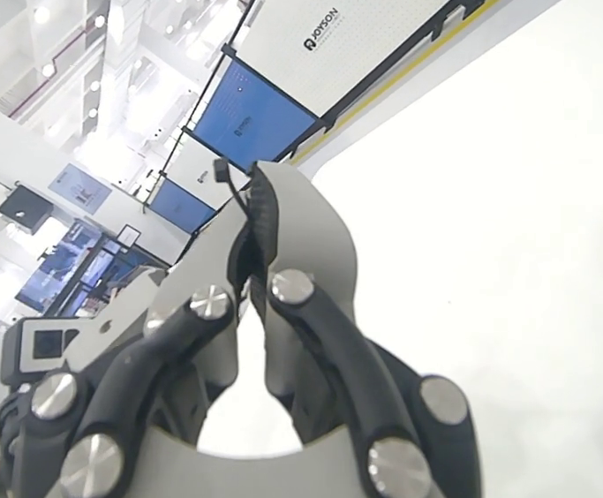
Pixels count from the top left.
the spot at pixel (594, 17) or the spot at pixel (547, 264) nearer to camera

Of the two, the spot at pixel (594, 17) and the spot at pixel (547, 264), the one nearest the camera is the spot at pixel (547, 264).

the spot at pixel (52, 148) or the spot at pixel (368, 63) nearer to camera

Of the two, the spot at pixel (52, 148) and the spot at pixel (368, 63), the one nearest the camera is the spot at pixel (368, 63).

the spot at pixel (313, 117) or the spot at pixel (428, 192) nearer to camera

Of the two, the spot at pixel (313, 117) and the spot at pixel (428, 192), the one nearest the camera is the spot at pixel (428, 192).

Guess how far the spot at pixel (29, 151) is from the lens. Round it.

Measured from the camera, the spot at pixel (29, 151) is 4.6 meters away.

